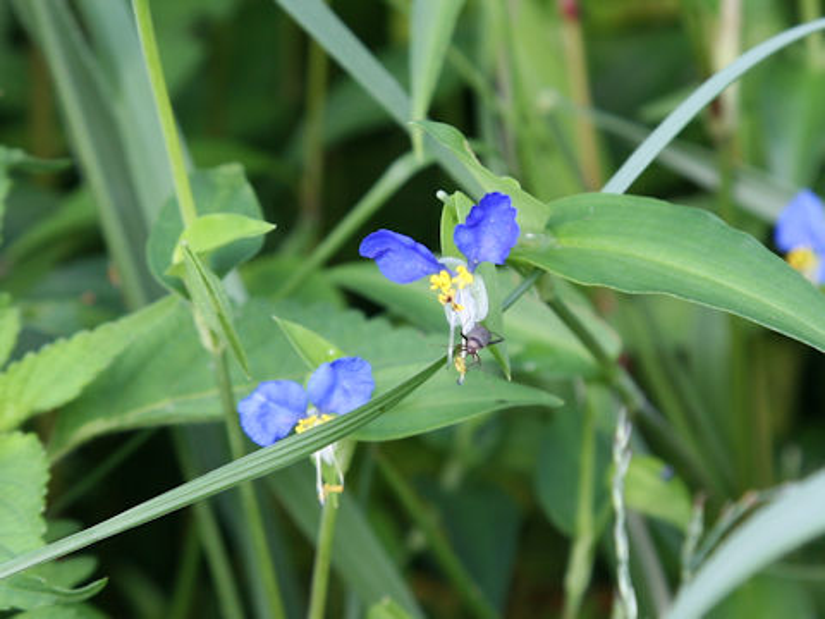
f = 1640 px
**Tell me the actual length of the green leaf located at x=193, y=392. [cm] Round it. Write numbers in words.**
eight centimetres

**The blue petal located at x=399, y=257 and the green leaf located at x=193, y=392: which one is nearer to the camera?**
the blue petal

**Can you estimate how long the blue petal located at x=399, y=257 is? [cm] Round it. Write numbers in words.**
one centimetre

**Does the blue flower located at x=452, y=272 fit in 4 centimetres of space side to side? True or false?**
true

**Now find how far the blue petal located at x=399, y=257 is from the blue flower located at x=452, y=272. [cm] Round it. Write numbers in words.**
one centimetre

